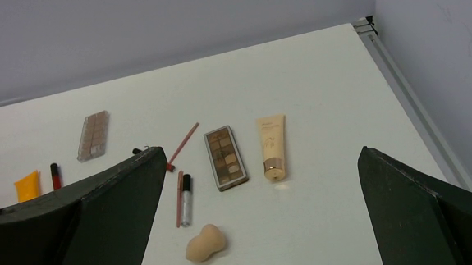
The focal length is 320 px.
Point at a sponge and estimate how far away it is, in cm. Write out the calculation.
Pixel: (205, 243)
Edges: (190, 261), (221, 230)
Apparent size = √((221 - 190)² + (261 - 230)²) = 44 px
Real size ≈ 5.6 cm
Depth = focal length · real size / apparent size = 320 · 5.6 / 44 = 40.7 cm
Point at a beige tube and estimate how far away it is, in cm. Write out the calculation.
Pixel: (272, 145)
Edges: (262, 148), (284, 147)
Apparent size = √((284 - 262)² + (148 - 147)²) = 22 px
Real size ≈ 3.6 cm
Depth = focal length · real size / apparent size = 320 · 3.6 / 22 = 52.4 cm
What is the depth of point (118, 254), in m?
0.102
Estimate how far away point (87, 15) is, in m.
0.731
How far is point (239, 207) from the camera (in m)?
0.493
